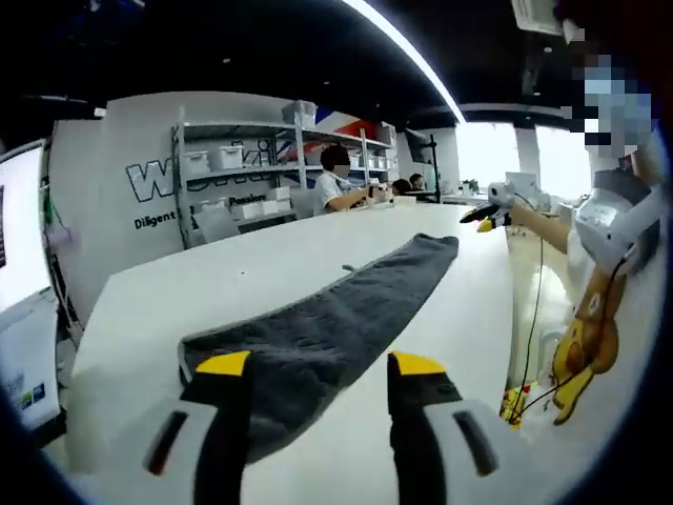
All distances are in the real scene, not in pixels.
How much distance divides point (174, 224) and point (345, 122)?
3625mm

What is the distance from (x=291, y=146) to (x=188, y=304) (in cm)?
314.6

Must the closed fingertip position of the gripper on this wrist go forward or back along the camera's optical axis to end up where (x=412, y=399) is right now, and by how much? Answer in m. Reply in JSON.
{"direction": "back", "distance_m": 0.058}

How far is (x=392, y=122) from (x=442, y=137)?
1413 millimetres

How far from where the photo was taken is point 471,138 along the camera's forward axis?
426.1 cm

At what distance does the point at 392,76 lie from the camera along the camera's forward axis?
8.650ft

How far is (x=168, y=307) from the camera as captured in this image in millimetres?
394

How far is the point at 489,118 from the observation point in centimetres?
372.1

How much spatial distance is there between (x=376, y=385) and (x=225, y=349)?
0.604 feet

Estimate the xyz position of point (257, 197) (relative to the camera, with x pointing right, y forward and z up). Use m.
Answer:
(-1.016, 2.865, 0.781)

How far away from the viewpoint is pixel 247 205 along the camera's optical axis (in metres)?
2.277

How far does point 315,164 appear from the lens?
10.031 ft

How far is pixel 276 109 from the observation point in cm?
277.2

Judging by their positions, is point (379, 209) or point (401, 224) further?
point (379, 209)

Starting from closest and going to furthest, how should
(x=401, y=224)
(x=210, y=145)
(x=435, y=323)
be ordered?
(x=435, y=323) → (x=401, y=224) → (x=210, y=145)

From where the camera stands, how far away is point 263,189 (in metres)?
2.920

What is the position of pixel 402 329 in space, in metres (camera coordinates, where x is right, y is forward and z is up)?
(0.101, 0.290, -0.107)

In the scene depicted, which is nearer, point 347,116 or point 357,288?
point 357,288

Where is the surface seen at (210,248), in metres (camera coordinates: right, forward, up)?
(-0.550, 0.911, 0.024)

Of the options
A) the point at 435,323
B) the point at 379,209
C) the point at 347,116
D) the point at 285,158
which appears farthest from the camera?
the point at 347,116

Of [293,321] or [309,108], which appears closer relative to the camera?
[293,321]

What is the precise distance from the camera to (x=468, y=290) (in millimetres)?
369

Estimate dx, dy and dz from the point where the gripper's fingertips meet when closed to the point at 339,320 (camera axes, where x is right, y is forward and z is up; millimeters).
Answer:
(14, 174, -41)

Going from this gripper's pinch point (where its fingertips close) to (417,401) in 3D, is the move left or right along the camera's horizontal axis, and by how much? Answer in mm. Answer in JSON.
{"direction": "right", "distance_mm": 35}

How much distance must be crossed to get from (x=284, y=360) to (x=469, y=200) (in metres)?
3.446

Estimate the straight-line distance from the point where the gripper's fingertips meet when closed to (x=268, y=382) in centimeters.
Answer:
11.6

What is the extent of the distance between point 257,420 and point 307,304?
0.220 m
